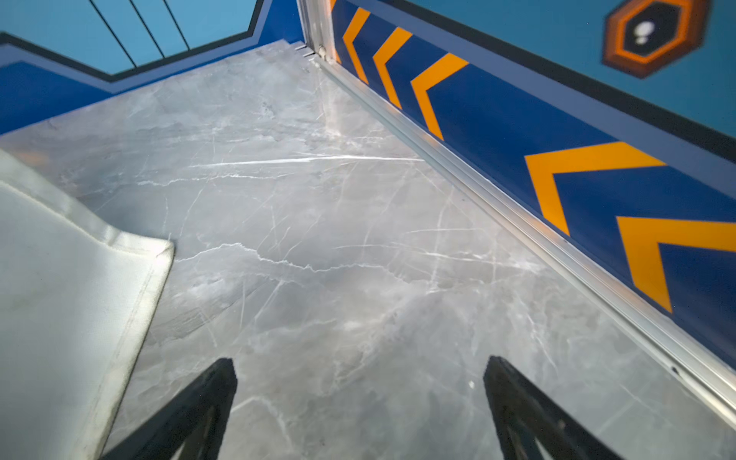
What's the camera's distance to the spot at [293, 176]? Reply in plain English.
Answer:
The picture puts the spot at [293, 176] at a depth of 24.3 cm.
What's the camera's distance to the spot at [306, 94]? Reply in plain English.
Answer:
The picture puts the spot at [306, 94] at a depth of 31.7 cm.
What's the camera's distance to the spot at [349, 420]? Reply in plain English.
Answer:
The picture puts the spot at [349, 420] at a depth of 14.1 cm.
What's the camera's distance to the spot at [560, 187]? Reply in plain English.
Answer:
The picture puts the spot at [560, 187] at a depth of 22.6 cm.
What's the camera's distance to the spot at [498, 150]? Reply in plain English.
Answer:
The picture puts the spot at [498, 150] at a depth of 26.0 cm.
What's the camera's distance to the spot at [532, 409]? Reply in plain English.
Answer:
The picture puts the spot at [532, 409] at a depth of 7.0 cm.
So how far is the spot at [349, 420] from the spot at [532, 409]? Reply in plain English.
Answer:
The real-world distance between the spot at [349, 420] and the spot at [532, 409] is approximately 10.3 cm.
